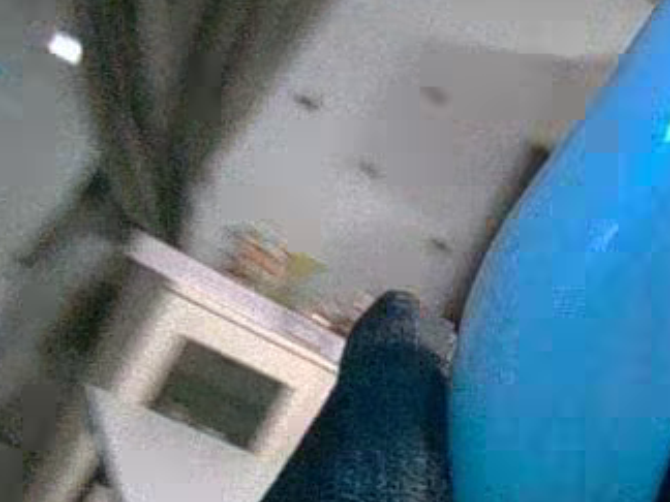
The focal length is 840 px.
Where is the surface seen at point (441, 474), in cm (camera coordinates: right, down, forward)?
(0.9, 1.8, 6.7)

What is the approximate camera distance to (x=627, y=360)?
0.205 ft

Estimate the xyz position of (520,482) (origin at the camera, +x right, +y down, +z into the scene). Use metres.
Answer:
(0.015, 0.019, 0.065)

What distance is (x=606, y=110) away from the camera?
6.7 cm

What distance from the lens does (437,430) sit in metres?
0.070

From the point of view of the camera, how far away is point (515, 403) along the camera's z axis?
0.215 feet

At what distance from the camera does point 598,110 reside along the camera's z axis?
6.9cm

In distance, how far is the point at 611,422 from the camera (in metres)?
0.063

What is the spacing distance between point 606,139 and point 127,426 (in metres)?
0.941

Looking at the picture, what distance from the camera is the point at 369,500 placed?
0.199ft

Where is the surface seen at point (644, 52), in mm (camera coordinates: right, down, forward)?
(26, -17, 67)

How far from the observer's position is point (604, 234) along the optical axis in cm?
6.3

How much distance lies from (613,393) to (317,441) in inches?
0.96

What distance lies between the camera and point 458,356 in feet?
0.234
